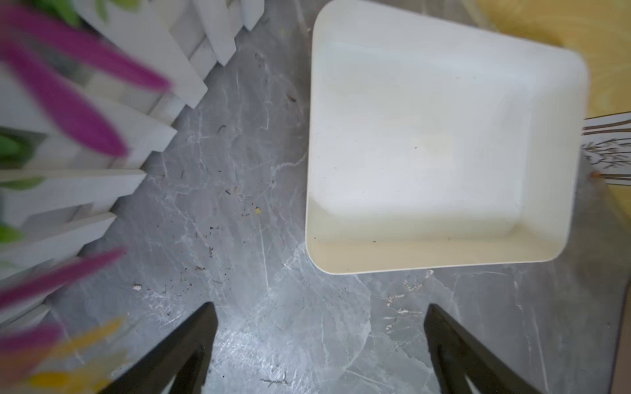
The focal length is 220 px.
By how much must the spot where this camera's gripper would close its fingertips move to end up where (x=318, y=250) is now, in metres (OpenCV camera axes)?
(0.003, -0.001, 0.106)

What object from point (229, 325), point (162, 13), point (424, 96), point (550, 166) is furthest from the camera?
point (550, 166)

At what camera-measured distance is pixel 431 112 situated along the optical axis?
0.227 metres

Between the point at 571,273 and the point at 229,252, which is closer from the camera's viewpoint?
the point at 229,252

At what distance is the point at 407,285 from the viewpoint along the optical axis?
0.769 ft

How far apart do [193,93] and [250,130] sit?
46mm

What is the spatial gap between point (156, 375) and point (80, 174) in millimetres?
101

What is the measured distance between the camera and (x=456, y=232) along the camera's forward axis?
245 mm

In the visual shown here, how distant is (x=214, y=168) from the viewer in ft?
0.597

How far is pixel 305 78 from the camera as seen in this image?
19.4 centimetres

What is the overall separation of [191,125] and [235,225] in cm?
8.3

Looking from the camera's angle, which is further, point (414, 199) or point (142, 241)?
point (414, 199)

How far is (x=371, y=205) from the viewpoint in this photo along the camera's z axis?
0.717 ft

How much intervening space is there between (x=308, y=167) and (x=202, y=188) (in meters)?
0.090

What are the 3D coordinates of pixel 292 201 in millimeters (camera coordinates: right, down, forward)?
(-22, 7, 199)

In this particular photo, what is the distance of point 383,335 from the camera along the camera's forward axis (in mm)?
232

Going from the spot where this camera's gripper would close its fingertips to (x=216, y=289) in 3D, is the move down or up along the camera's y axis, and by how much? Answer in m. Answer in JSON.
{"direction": "down", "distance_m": 0.028}

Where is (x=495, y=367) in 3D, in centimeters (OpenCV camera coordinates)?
(5.1, 4.6, 6.2)

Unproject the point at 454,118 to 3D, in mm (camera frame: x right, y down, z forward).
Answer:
(147, -73, 233)

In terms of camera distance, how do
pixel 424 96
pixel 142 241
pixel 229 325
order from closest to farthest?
pixel 142 241 → pixel 229 325 → pixel 424 96

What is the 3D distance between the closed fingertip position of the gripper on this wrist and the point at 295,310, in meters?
0.126

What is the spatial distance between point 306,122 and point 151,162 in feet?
0.420

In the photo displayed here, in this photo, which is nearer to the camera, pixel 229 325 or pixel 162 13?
pixel 162 13

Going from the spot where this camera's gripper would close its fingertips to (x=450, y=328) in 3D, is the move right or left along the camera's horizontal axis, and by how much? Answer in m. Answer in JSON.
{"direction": "right", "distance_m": 0.048}

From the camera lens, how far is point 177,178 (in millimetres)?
176

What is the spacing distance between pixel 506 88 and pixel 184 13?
1.026 ft

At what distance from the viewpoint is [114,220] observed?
16.7 cm
